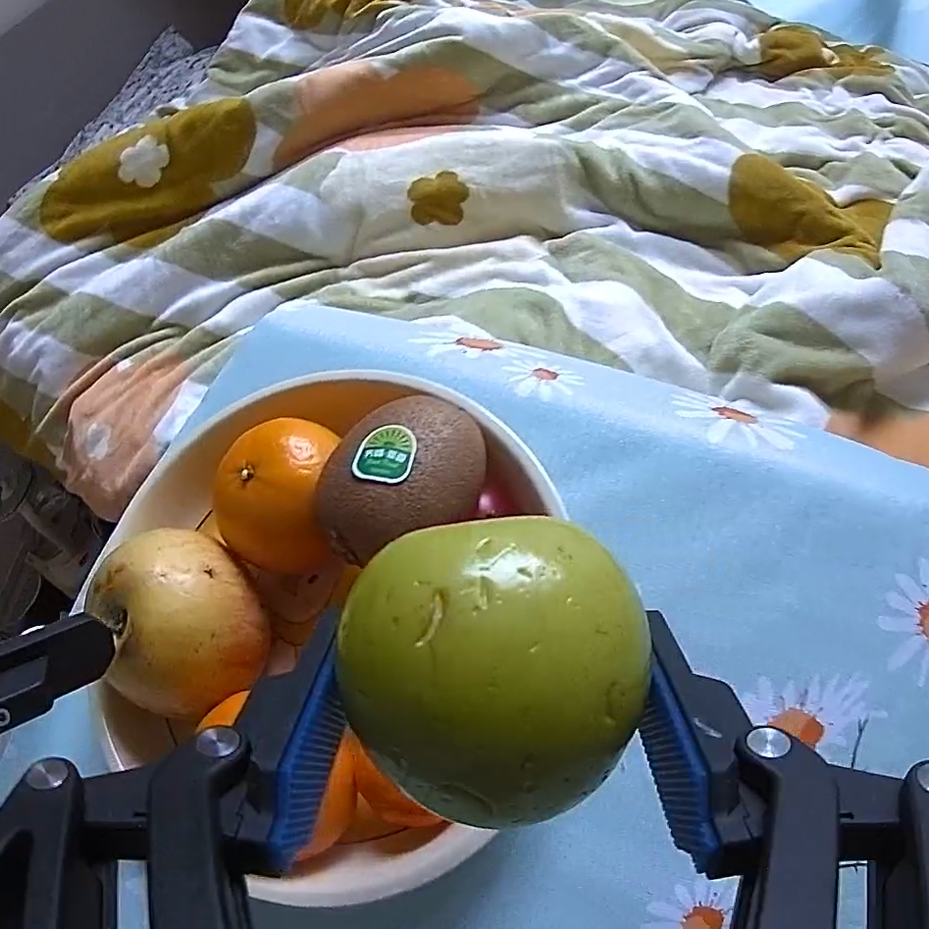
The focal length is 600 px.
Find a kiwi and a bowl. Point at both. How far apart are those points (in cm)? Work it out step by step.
Kiwi: at (406, 470), depth ≈ 17.9 cm
Bowl: at (389, 864), depth ≈ 15.6 cm
Gap in the image plane ≈ 12.1 cm
Depth gap = 17.9 − 15.6 = 2.3 cm
Total distance = √(gap in the image plane² + depth gap²) = √(12.1² + 2.3²) = 12.3 cm
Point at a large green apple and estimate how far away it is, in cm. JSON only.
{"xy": [493, 646], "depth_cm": 8.1}
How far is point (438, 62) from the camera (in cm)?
61.0
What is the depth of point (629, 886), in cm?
16.3
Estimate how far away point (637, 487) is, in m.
0.23
